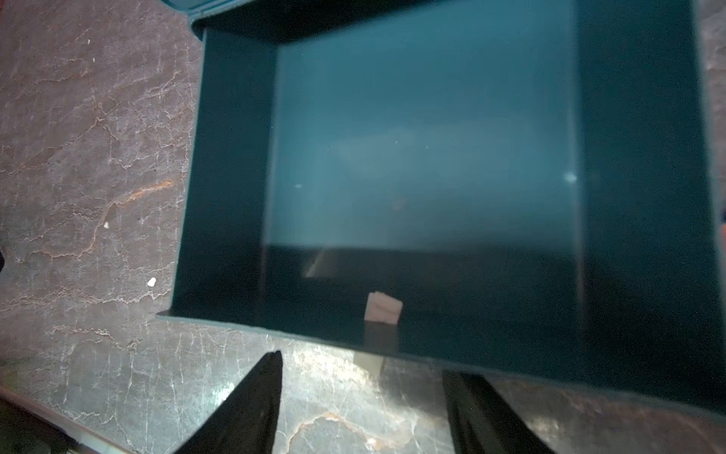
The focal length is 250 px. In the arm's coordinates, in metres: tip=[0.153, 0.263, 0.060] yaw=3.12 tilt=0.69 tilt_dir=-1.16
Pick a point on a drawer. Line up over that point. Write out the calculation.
Drawer: at (412, 157)
Going straight down, the gripper lands at: (389, 334)
Gap right in the image ≈ 0.015 m
Gap up in the image ≈ 0.095 m
Image right, in the arm's axes = (cos(yaw), sin(yaw)) = (cos(3.12), sin(3.12)) = (-1.000, 0.022)
Image up, in the arm's axes = (-sin(yaw), cos(yaw)) = (-0.022, -1.000)
Move = gap right × image right + gap up × image up = 0.015 × (-1.000, 0.022) + 0.095 × (-0.022, -1.000) = (-0.017, -0.095) m
Goal = tip + move = (0.153, 0.263) + (-0.017, -0.095) = (0.136, 0.168) m
Distance to move = √((-0.017)² + (-0.095)²) = 0.097 m
Lined up to begin with (within 0.02 m)? 0.097 ≥ 0.02, so no
